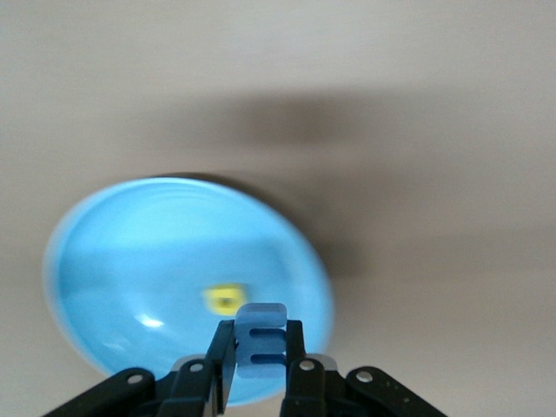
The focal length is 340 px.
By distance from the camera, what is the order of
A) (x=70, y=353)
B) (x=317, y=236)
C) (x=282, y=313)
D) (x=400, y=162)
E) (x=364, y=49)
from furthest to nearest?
1. (x=70, y=353)
2. (x=317, y=236)
3. (x=400, y=162)
4. (x=364, y=49)
5. (x=282, y=313)

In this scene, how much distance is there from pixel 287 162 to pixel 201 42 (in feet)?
0.29

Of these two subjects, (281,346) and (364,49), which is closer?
(281,346)

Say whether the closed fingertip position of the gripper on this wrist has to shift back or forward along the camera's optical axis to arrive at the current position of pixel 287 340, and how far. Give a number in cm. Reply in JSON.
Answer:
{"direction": "back", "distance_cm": 2.4}

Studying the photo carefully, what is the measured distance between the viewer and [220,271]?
249 mm

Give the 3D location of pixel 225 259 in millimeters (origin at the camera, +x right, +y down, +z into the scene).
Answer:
(-40, 34, 245)

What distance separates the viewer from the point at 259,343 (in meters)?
0.14

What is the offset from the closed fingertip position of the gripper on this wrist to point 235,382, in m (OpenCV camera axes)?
(-0.027, 0.079, 0.114)

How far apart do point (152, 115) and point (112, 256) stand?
10.9 centimetres

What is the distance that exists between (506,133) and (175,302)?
0.26 meters

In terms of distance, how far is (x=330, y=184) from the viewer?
0.23m

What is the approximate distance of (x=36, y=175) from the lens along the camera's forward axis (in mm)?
233

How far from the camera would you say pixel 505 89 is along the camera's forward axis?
0.20 meters

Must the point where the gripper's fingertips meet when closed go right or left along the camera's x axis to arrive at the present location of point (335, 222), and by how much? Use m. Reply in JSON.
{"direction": "right", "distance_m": 0.049}

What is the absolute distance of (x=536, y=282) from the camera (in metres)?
0.25

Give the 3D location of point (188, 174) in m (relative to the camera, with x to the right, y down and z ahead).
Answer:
(-0.063, -0.026, 0.228)

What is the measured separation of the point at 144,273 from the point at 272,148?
0.14 m

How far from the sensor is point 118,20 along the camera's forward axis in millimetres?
194

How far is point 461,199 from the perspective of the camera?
8.86 inches

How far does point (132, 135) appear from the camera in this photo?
21.9 centimetres

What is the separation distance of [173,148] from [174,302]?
12.0cm

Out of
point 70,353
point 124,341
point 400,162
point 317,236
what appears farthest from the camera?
point 70,353

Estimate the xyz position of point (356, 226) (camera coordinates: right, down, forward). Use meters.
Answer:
(0.053, 0.010, 0.236)

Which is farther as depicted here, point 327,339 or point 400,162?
point 327,339

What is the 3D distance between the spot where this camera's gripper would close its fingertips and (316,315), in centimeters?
8.3

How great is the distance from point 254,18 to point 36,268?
9.76 inches

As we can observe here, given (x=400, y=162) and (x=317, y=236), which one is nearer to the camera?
(x=400, y=162)
